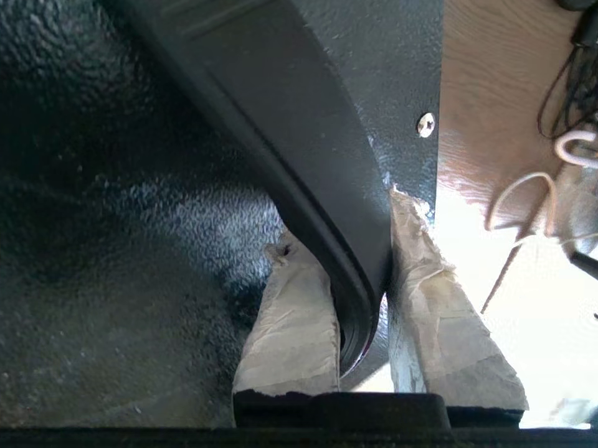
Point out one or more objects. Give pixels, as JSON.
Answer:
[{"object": "case", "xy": [76, 186]}]

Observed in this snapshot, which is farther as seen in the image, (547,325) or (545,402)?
(545,402)

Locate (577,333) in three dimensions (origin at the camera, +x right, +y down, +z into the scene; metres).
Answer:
(0.882, 0.348, 1.213)

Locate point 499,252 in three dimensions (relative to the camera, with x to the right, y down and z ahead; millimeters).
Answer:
(381, 54, 739)

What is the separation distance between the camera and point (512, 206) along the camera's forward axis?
0.699 m

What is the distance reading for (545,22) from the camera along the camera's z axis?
540 millimetres

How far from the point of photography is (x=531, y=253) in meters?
0.803

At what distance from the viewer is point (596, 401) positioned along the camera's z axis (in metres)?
1.901

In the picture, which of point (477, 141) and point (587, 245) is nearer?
point (477, 141)

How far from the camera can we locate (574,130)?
2.125ft

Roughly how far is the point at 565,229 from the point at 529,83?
15.87 inches

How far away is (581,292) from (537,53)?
0.778 metres

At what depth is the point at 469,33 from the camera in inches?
19.28

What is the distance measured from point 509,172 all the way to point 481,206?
75 mm

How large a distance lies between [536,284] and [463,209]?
1.346ft

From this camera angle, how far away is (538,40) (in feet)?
1.836

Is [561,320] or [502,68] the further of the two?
[561,320]

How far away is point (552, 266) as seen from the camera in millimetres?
879
